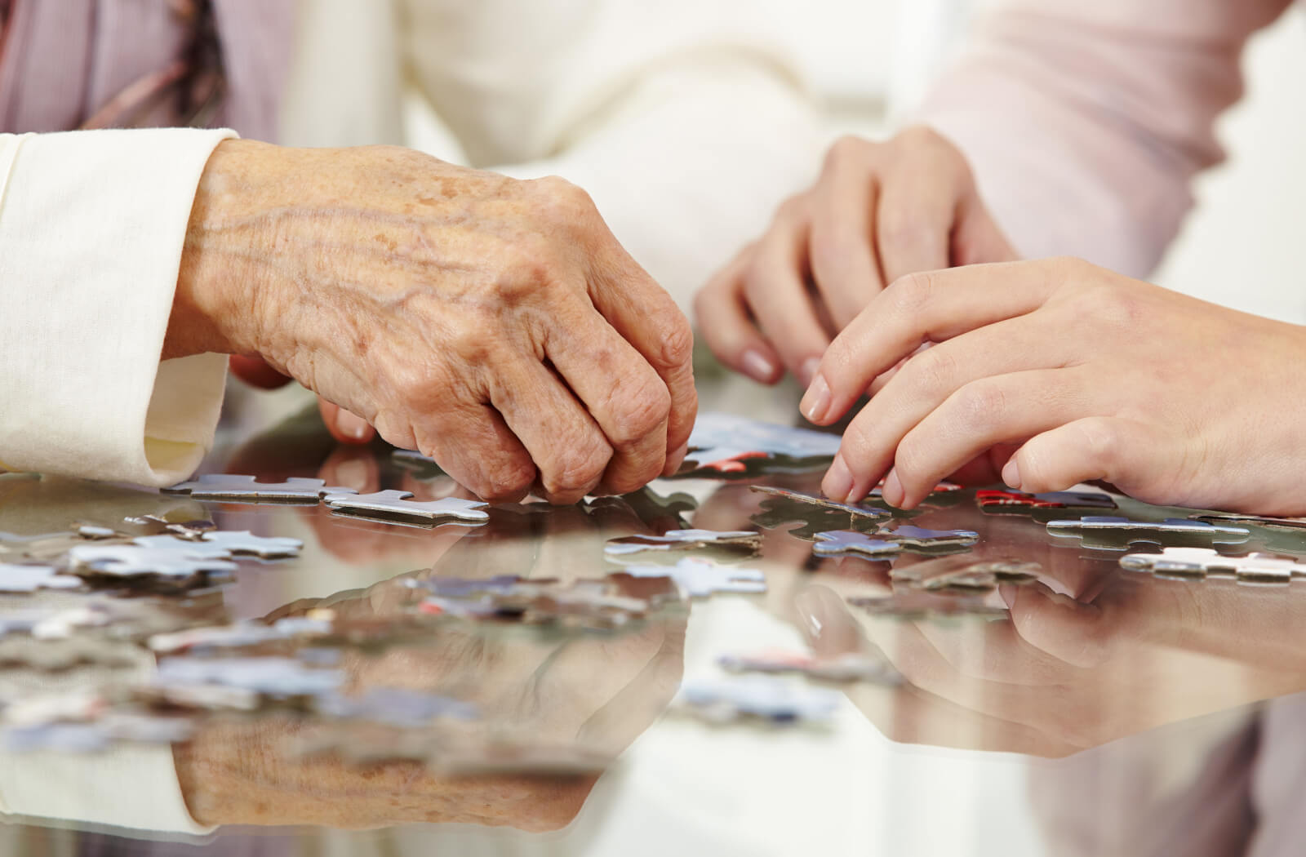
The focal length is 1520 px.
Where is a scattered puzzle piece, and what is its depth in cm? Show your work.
Location: (1144, 532)
Endpoints: (1048, 530), (1249, 535)
Apparent size = √((1249 - 1048)² + (535 - 530)²) = 201 px
True size ≈ 4.0 cm
Depth = focal length × true size / apparent size = 1520 × 4.0 / 201 = 30.2 cm
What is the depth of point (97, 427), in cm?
29.7
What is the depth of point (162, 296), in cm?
29.5
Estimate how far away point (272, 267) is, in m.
0.298
